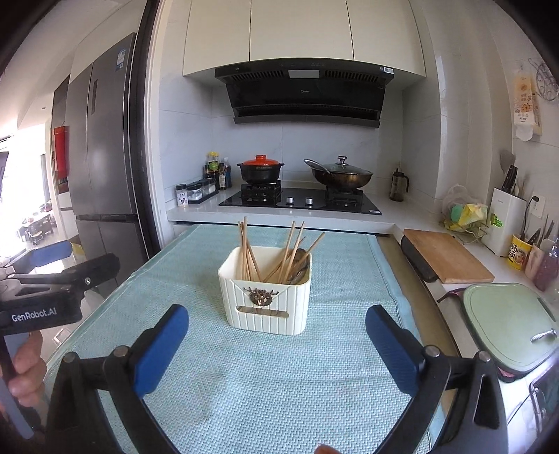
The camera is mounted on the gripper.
### please estimate depth for the red-lidded pot at (260, 169)
A) 52.5 centimetres B) 201.2 centimetres C) 102.8 centimetres
C)

### whats closer to the camera the wooden board at (447, 257) or the lidded wok at (341, 175)
A) the wooden board B) the lidded wok
A)

### The dark metal spoon at (300, 262) — depth?
A) 42.6 centimetres B) 26.7 centimetres C) 16.8 centimetres D) 68.0 centimetres
A)

### The pale green mat at (349, 279) is further than the cream ribbed utensil holder at (266, 300) by how much?
A) 19.6 centimetres B) 10.6 centimetres C) 5.7 centimetres D) 3.1 centimetres
A)

### Which one is closer to the lens, the spot at pixel (244, 173) or the spot at pixel (403, 371), in this image?
A) the spot at pixel (403, 371) B) the spot at pixel (244, 173)
A)

